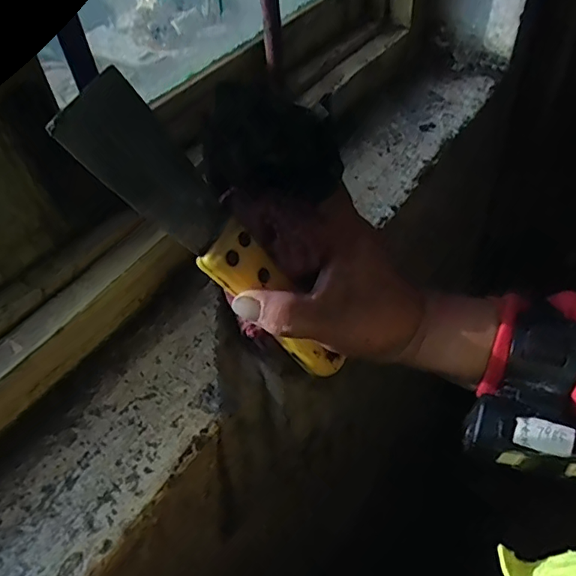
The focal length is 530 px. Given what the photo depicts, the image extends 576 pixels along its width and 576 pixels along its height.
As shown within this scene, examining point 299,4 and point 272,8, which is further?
point 299,4

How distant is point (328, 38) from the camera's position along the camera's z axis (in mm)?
511

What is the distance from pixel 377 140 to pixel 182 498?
33.5 centimetres

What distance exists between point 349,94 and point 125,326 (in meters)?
0.284

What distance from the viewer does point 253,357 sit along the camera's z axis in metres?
0.317

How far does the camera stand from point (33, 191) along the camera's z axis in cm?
31.9

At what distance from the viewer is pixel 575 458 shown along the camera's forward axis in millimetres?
282

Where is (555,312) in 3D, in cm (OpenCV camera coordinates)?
(15.3, 1.4, 30.4)

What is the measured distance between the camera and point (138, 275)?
1.104 feet

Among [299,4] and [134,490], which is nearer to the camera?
[134,490]

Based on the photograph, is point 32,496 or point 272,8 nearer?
point 32,496

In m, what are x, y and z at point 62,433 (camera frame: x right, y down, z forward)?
(-0.127, 0.082, 0.299)

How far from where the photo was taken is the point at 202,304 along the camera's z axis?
1.164 ft

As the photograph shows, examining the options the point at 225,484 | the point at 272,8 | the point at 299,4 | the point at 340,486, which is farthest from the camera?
the point at 340,486

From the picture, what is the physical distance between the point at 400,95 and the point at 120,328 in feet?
1.127

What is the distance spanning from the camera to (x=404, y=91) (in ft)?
1.681

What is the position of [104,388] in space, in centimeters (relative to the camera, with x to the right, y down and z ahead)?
(-11.0, 6.0, 31.7)

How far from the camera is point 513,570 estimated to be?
10.32 inches

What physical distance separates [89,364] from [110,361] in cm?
1.3

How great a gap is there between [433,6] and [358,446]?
45.5 cm

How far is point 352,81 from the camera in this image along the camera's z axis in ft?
1.569

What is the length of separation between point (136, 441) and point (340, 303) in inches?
5.41

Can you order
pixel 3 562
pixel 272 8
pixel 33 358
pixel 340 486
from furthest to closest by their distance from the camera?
pixel 340 486, pixel 272 8, pixel 33 358, pixel 3 562
